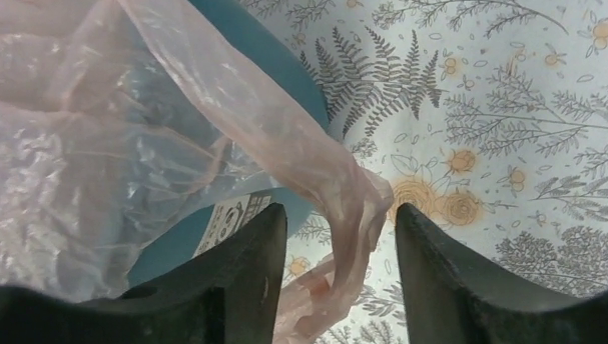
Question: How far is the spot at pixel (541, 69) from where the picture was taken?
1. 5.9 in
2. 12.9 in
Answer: 2. 12.9 in

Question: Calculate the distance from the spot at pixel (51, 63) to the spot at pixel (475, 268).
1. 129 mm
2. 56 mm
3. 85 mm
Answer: 1. 129 mm

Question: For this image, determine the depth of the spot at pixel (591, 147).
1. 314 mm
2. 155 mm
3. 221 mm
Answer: 1. 314 mm

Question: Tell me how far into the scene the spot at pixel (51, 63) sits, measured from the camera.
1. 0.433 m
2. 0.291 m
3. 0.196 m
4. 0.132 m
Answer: 4. 0.132 m

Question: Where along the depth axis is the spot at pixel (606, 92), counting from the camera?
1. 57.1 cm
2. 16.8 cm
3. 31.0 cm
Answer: 3. 31.0 cm

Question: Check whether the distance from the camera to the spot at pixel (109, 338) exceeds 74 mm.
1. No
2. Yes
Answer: 1. No

